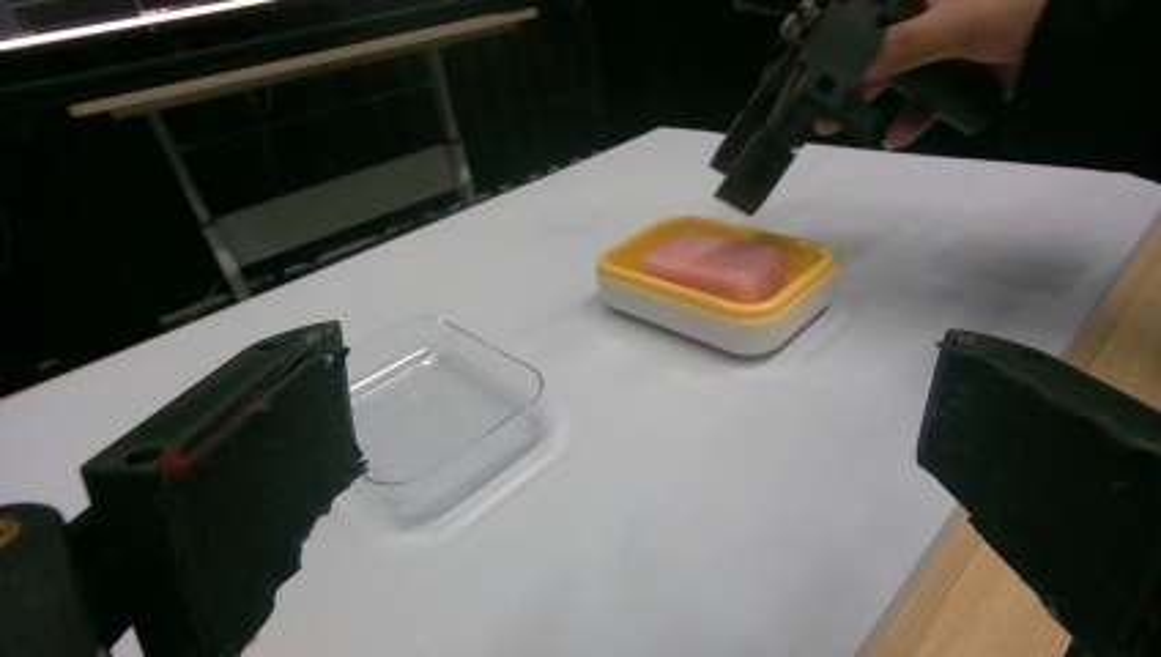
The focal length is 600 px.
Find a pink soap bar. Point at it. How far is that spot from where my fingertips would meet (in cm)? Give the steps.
Where the fingertips would meet: pixel (631, 368), depth ≈ 11.4 cm
Pink soap bar: pixel (732, 266), depth ≈ 33.8 cm
Forward = object depth − fingertip depth = 33.8 − 11.4 = 22.4 cm
Right of the fingertips ≈ 7.7 cm
Down from the fingertips ≈ -4.3 cm
Distance = √(forward² + right² + down²) = √(22.4² + 7.7² + (-4.3)²) = 24.1 cm
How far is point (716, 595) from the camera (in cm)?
21.5
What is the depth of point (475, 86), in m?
2.021
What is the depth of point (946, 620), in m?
0.196
